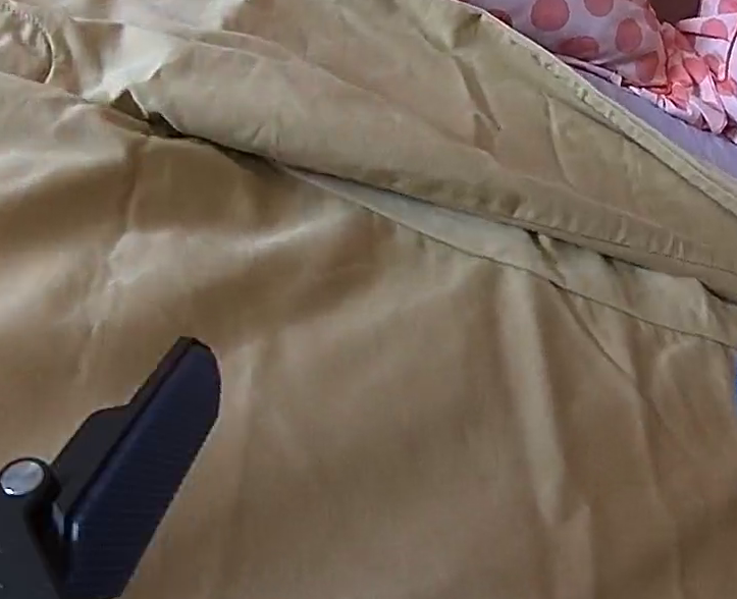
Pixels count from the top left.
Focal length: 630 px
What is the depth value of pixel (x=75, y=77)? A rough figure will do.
It's 20 centimetres away.
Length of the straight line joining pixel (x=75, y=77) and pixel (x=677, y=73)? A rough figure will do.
That's roughly 45 centimetres.
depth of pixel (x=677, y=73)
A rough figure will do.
Close to 44 centimetres.
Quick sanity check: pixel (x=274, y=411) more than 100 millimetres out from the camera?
yes
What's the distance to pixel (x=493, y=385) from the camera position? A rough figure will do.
Estimated at 20 centimetres.
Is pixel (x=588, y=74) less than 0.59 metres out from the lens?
yes
